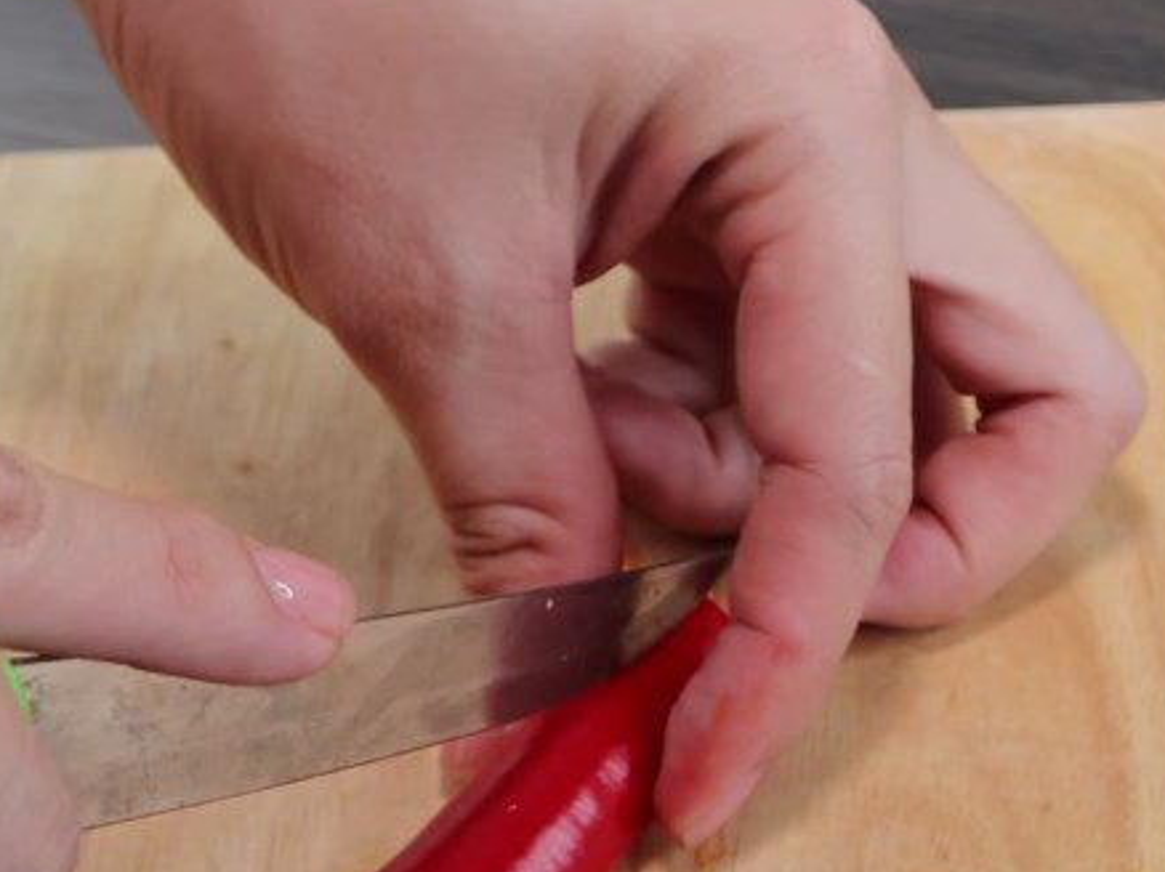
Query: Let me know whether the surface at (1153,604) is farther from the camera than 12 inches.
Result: yes
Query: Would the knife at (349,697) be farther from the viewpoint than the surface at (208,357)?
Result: no
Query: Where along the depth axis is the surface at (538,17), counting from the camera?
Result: The camera is 17.2 inches from the surface at (538,17).
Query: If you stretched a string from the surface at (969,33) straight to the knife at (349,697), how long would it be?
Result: Approximately 8.4 inches.
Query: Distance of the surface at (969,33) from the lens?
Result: Roughly 23.0 inches from the viewpoint.
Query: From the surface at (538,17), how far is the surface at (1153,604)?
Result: Estimated: 4.0 inches.
